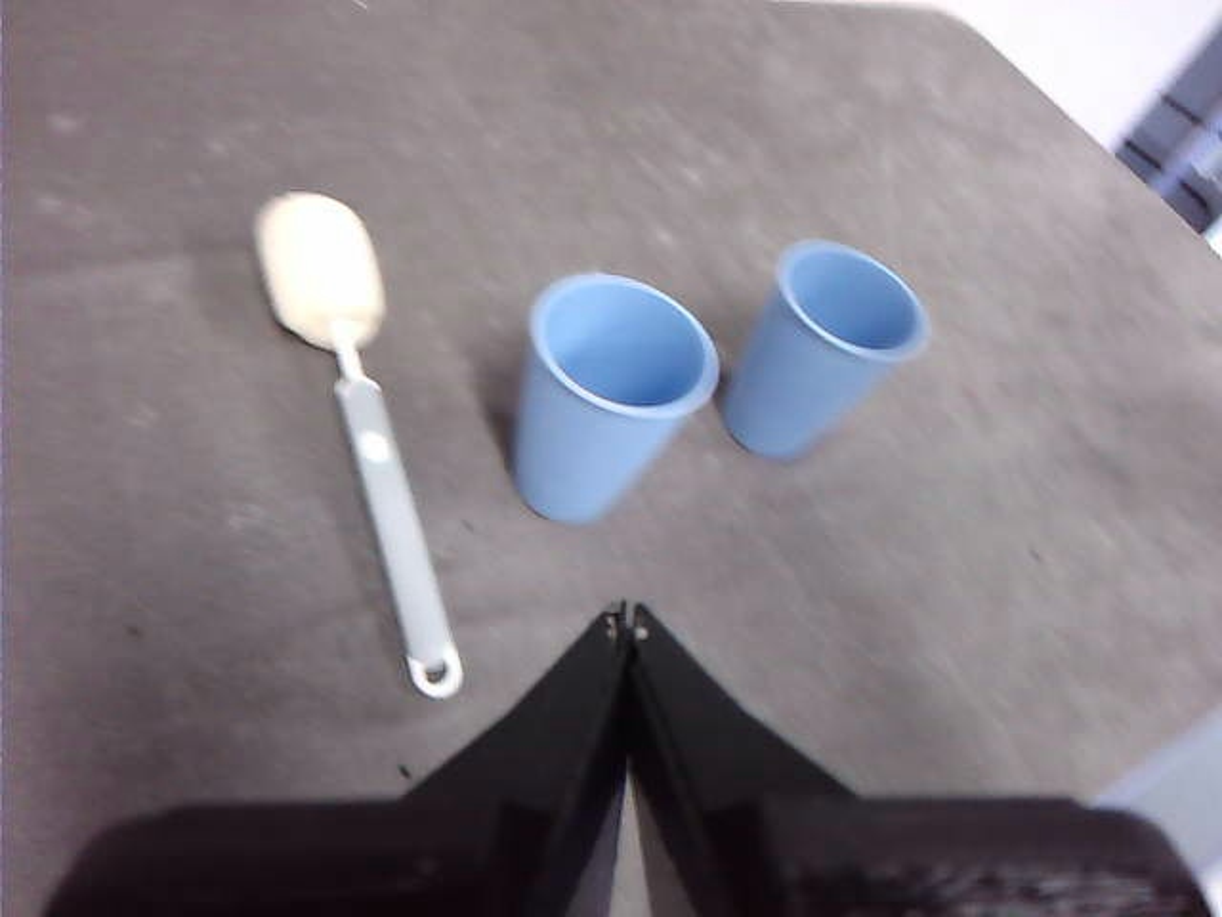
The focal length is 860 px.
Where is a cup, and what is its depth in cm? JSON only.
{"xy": [621, 363], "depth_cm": 43.4}
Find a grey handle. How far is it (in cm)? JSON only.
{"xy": [434, 667], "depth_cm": 37.5}
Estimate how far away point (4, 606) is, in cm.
34.0
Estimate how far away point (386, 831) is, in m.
0.055
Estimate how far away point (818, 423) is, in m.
0.471
